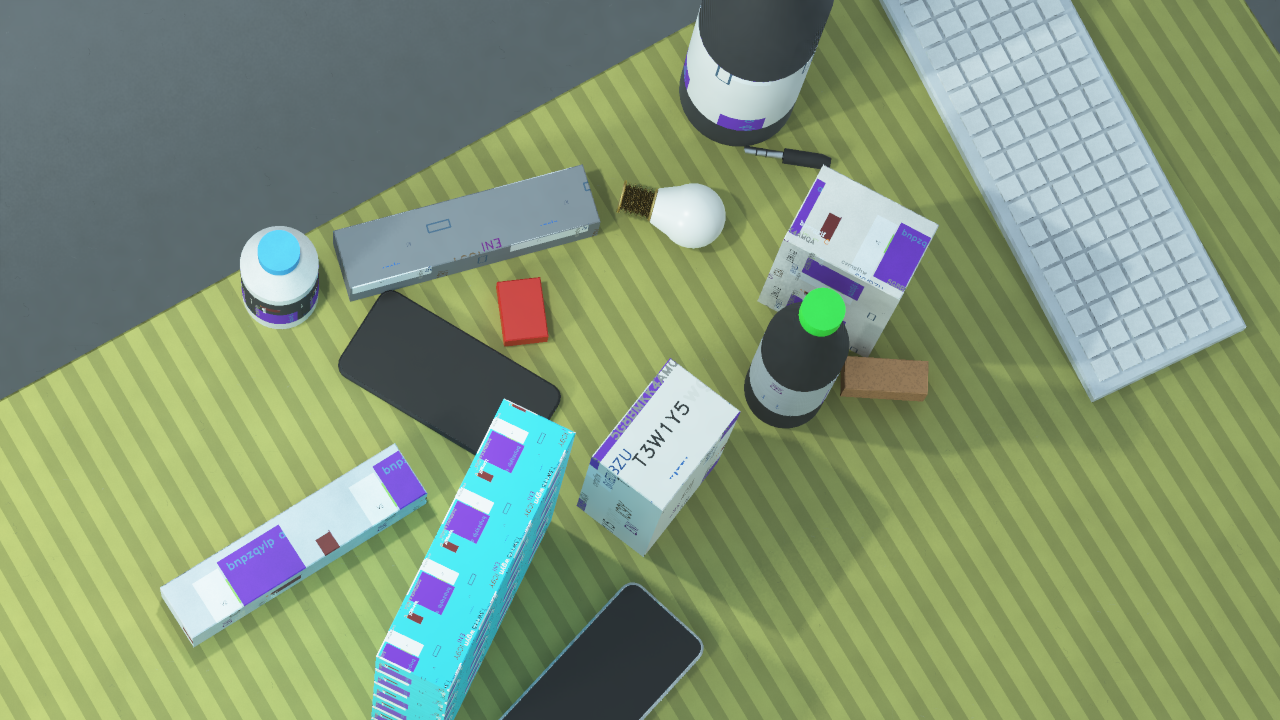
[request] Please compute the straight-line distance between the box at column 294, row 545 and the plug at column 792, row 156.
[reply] 48 cm
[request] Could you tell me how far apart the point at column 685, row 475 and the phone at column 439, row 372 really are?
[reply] 25 cm
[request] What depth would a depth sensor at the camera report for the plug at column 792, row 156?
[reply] 289 cm
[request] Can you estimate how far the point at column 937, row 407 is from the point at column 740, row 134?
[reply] 25 cm
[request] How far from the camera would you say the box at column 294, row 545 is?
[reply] 276 cm
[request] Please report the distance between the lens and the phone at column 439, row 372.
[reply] 283 cm
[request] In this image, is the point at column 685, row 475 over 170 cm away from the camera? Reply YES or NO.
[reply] YES
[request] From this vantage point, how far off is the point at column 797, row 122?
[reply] 291 cm
